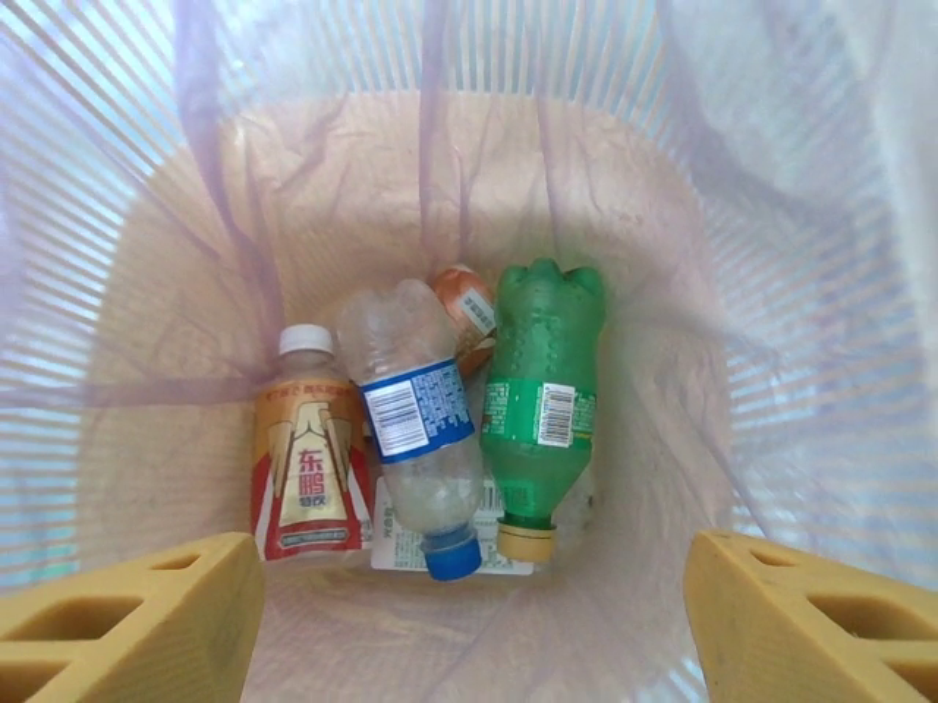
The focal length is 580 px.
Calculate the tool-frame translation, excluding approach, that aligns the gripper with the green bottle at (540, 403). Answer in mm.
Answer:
right 35 mm, down 85 mm
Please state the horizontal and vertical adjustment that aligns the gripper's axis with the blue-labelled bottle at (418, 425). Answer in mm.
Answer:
left 27 mm, down 90 mm
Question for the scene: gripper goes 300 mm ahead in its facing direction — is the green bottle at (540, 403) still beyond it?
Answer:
no
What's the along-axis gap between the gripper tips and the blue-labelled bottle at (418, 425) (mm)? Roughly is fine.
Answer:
175 mm
